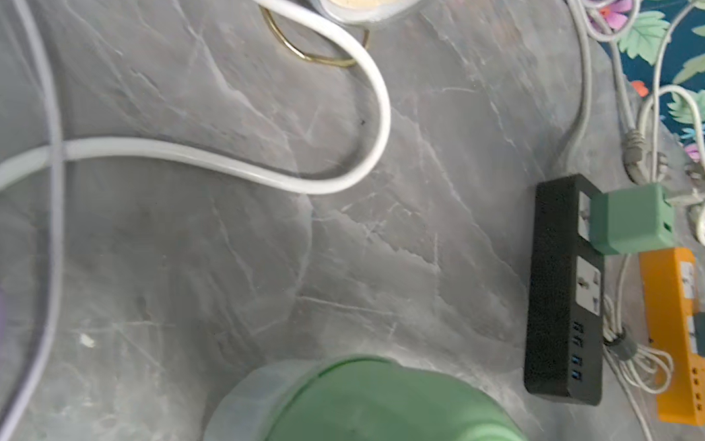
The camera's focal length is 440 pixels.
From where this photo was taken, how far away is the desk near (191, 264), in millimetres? The distance between the lens and the desk near (191, 264) is 187 mm.
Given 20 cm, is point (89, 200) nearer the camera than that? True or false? true
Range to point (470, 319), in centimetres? Point (470, 319) lies at roughly 29.4 cm from the camera.
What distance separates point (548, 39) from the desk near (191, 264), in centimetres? Point (548, 39) and the desk near (191, 264) are 38.5 cm apart.
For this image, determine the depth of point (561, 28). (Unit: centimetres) The distance between the lens and point (561, 28) is 44.8 cm.
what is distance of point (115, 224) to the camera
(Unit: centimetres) Point (115, 224) has a depth from the camera of 17.2 cm.
